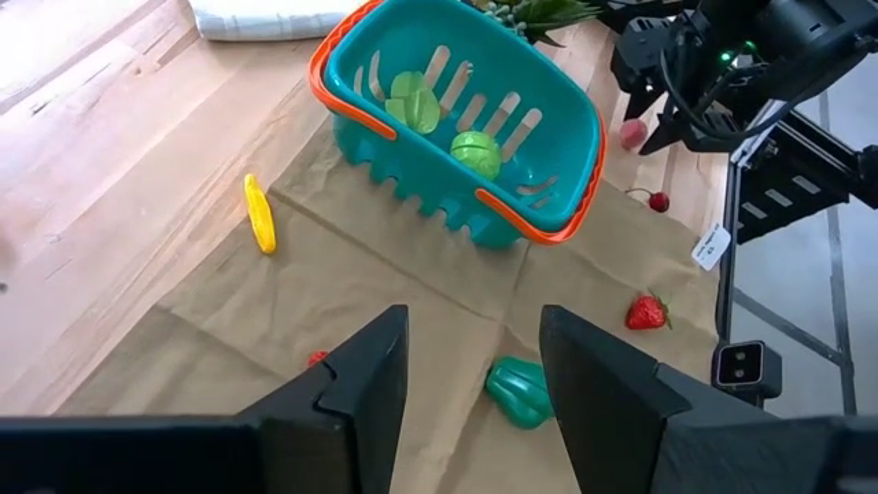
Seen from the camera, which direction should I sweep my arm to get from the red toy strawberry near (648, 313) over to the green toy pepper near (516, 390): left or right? left
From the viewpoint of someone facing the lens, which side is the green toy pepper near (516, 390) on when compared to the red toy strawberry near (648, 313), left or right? right
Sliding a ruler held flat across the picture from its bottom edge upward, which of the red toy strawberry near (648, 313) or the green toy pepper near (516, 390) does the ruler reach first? the green toy pepper
